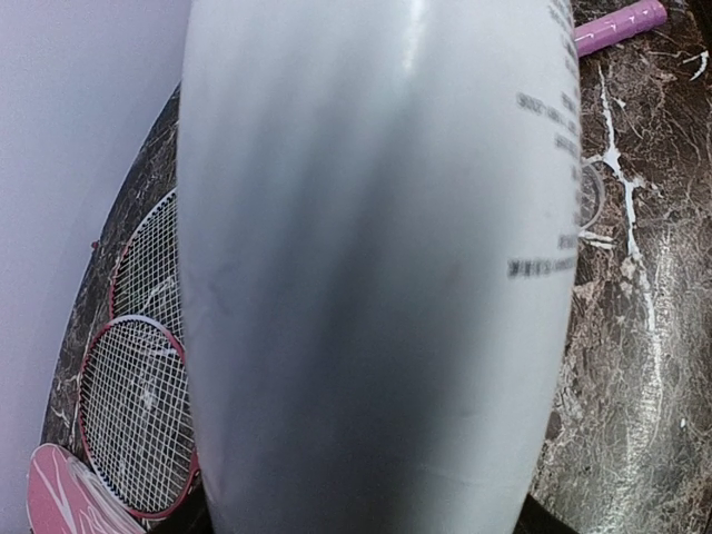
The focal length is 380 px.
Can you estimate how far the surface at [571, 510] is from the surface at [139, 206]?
53.7 cm
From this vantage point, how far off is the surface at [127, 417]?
33.2 cm
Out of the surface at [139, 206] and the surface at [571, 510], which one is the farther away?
The surface at [139, 206]
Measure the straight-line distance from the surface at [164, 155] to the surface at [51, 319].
30.0 cm
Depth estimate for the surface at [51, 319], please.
44.8 cm
